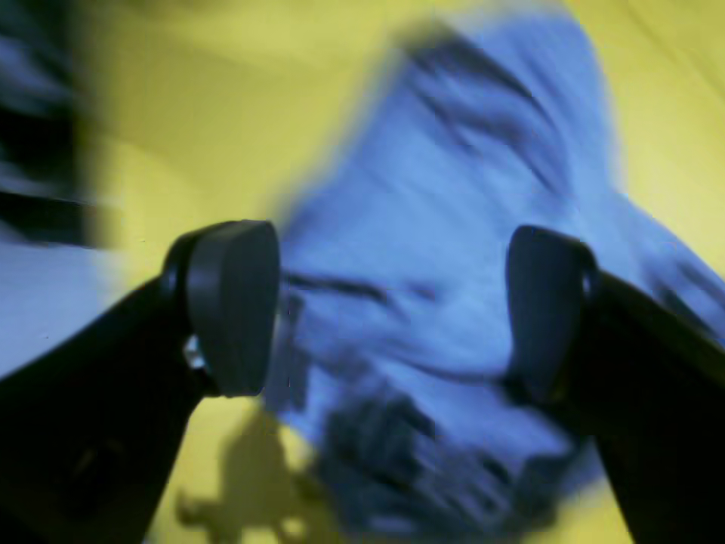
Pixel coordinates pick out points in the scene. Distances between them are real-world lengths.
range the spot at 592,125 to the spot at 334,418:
22.5 centimetres.
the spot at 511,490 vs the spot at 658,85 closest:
The spot at 511,490.
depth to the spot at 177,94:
29.3 centimetres.
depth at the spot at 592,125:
24.0 centimetres.
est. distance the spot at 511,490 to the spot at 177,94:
31.7 centimetres.
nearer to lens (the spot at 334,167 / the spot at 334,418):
The spot at 334,418.
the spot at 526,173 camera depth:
24.4 centimetres.
